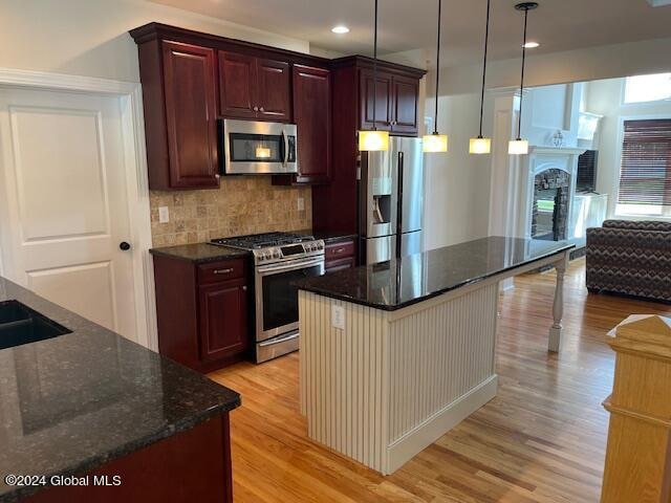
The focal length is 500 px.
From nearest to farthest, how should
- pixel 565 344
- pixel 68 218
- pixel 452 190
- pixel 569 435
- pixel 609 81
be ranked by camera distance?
pixel 569 435, pixel 68 218, pixel 565 344, pixel 452 190, pixel 609 81

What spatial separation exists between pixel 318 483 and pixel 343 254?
91.8 inches

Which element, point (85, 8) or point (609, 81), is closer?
point (85, 8)

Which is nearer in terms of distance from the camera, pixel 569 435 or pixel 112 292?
pixel 569 435

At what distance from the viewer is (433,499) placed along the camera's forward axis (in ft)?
7.44

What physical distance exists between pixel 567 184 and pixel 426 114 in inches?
122

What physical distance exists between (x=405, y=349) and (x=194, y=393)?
1368 mm

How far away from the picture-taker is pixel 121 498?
3.62 ft

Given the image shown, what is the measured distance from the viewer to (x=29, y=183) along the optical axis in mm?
3229

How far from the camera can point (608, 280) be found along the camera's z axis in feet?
19.0

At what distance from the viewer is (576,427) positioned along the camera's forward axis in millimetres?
2914

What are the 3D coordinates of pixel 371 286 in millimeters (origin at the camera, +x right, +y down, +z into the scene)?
(183, 178, 2527)

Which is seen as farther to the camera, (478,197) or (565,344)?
(478,197)

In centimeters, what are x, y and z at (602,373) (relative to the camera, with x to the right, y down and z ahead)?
(196, 90, 367)

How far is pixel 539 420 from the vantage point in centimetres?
298

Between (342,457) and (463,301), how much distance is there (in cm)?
108

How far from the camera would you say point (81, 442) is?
40.4 inches

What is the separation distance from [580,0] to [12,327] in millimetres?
3815

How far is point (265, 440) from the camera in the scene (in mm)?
2766

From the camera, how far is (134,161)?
142 inches

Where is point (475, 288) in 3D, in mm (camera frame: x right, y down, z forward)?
(792, 211, 2824)

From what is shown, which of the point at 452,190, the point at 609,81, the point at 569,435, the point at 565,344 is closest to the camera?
the point at 569,435

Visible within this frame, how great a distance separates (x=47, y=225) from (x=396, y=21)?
2.98 metres
